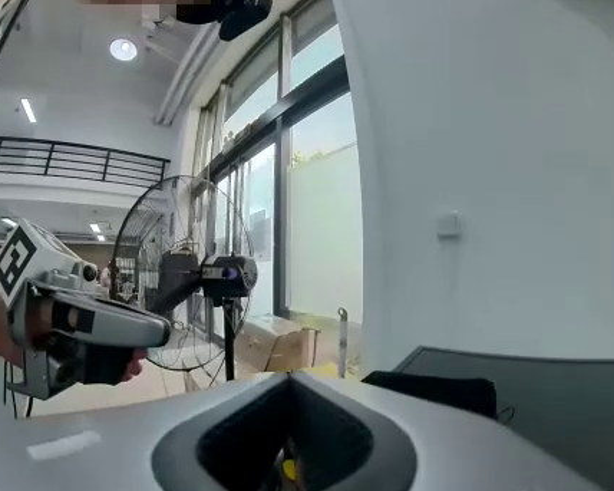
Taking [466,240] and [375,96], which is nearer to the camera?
[466,240]

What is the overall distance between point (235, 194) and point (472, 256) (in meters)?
2.424

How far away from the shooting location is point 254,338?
4.203ft

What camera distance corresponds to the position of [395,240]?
0.903 metres

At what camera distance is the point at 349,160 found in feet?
4.797

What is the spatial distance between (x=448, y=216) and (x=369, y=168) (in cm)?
42.1

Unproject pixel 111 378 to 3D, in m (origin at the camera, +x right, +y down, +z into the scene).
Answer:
(-0.184, 0.121, 0.134)

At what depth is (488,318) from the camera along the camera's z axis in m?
0.621

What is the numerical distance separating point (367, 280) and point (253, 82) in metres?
3.040

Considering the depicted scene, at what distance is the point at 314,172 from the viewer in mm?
1690

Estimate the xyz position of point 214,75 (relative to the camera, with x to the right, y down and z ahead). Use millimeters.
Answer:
(-1558, -3055, 3163)

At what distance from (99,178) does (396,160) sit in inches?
207.26

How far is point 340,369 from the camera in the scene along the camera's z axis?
0.555 metres

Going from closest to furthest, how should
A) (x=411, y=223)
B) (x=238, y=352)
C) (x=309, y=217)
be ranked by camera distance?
(x=411, y=223) → (x=238, y=352) → (x=309, y=217)

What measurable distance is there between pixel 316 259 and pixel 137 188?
4.346 metres

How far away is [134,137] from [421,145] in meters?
5.613

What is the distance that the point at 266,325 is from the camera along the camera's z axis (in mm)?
1348

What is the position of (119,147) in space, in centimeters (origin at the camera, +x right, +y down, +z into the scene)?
(-398.3, -226.5, 359.2)

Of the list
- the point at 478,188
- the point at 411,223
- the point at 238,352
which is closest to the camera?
the point at 478,188

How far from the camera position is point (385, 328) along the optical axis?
34.95 inches

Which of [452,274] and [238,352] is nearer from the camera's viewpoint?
[452,274]

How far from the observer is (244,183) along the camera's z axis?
2.428m

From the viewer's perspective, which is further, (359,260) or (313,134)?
(313,134)
